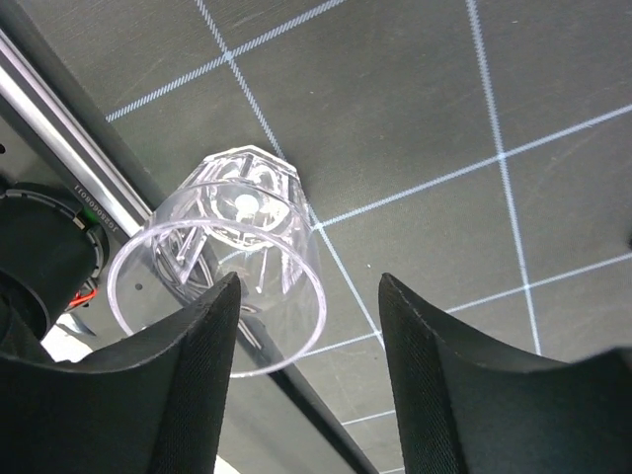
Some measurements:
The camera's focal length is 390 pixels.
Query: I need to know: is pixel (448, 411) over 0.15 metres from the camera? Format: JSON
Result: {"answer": false}
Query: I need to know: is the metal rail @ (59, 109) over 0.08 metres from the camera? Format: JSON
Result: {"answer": true}
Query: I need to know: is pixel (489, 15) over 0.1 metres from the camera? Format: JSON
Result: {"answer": true}
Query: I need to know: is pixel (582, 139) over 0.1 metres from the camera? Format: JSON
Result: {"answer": true}
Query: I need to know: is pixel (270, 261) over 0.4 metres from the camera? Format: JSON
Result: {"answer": false}
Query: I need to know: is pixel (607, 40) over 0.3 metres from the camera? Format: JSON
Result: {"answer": false}
